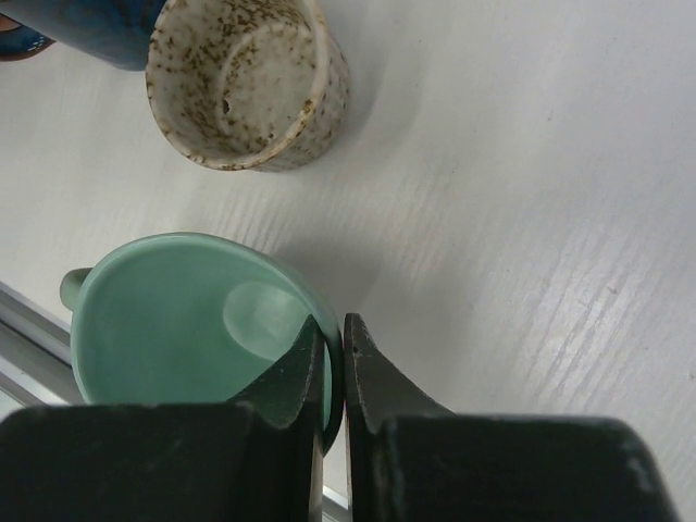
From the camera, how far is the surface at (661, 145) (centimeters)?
14.4 centimeters
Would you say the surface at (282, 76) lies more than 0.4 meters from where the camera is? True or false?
False
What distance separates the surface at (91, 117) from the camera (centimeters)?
21.6 centimeters
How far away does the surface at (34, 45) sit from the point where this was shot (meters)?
0.164 meters
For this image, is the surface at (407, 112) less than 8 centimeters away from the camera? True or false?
False
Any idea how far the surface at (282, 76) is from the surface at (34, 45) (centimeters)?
9.6 centimeters
